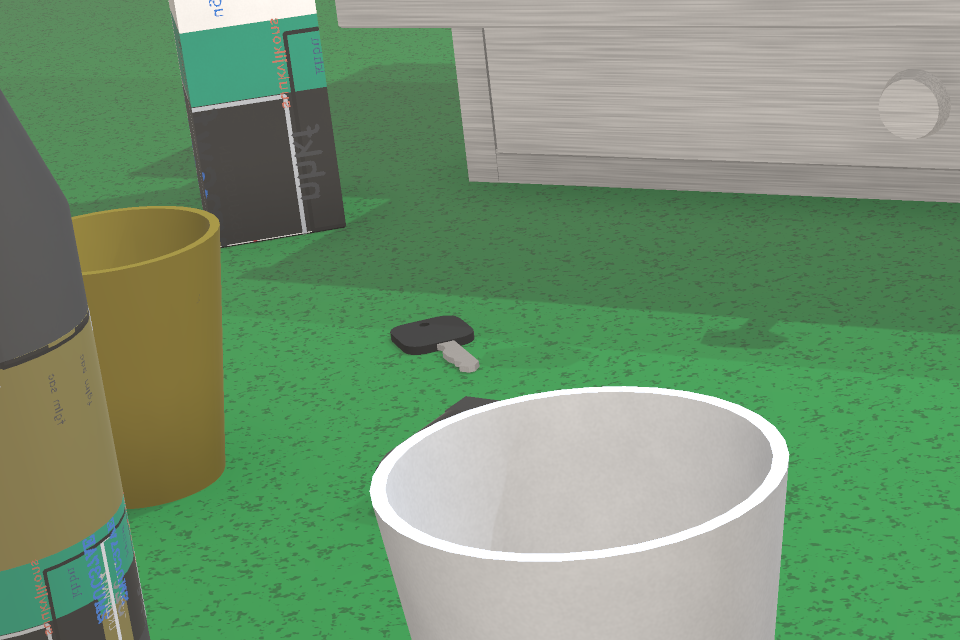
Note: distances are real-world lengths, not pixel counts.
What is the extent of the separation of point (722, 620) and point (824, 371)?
0.307 metres

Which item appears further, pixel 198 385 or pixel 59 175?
pixel 59 175

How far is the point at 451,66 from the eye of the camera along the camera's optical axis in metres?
1.166

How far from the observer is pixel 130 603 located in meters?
0.436

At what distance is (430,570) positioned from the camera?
1.159 ft

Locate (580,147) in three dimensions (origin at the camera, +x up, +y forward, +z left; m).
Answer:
(0.076, 0.872, -0.044)

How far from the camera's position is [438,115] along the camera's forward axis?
105.2cm

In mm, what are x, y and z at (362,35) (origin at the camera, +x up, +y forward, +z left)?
(186, 1287, 77)

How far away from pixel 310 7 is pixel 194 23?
0.162 ft

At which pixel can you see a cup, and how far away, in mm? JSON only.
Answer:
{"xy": [158, 344], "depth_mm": 586}

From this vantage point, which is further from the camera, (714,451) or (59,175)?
(59,175)

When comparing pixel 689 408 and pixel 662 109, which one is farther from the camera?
pixel 662 109

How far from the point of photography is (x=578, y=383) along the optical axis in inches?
26.17

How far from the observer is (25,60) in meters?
1.336

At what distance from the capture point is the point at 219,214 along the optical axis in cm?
85.7

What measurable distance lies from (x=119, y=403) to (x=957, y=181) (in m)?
0.379

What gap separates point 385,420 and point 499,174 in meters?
0.281

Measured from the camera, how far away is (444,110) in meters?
1.062
